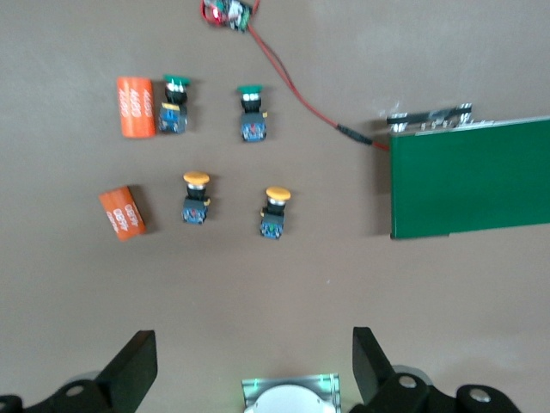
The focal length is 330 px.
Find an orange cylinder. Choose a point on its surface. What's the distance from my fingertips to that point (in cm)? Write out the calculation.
Where the fingertips would meet: at (256, 336), depth ≈ 16.4 cm
Orange cylinder: at (136, 107), depth ≈ 46.7 cm
Forward = object depth − fingertip depth = 46.7 − 16.4 = 30.3 cm
Right of the fingertips ≈ -18.9 cm
Down from the fingertips ≈ -20.6 cm
Distance = √(forward² + right² + down²) = √(30.3² + (-18.9)² + (-20.6)²) = 41.2 cm
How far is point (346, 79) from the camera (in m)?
0.484
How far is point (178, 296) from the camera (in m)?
0.611
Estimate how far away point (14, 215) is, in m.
0.569
